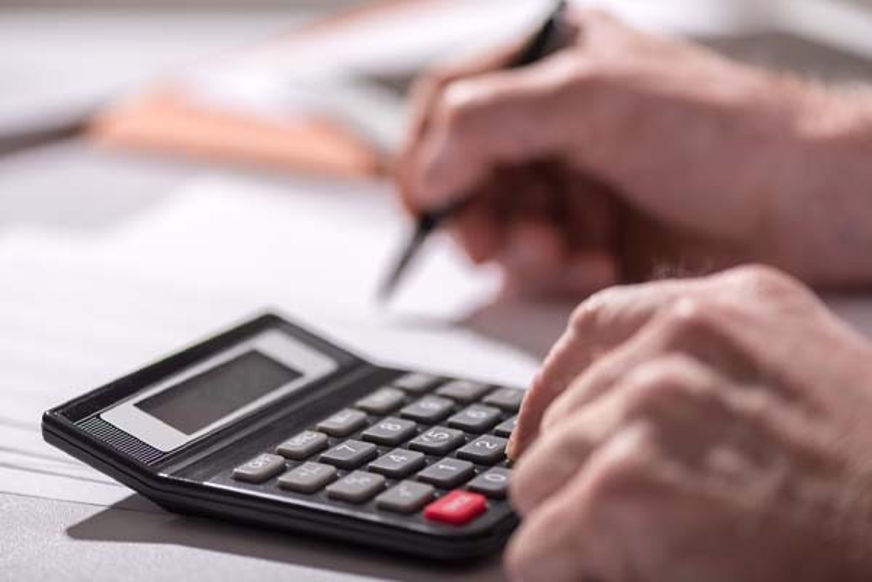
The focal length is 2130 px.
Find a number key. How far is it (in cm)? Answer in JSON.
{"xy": [406, 496], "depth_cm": 52.7}
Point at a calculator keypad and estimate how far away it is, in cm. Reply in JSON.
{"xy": [403, 451], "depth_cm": 55.7}
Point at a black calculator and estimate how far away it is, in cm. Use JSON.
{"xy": [304, 441], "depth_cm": 56.2}
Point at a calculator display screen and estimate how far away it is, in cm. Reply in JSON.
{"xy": [217, 392], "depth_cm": 59.8}
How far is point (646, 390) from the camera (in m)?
0.469
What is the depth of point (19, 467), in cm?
59.3
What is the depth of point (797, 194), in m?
0.767
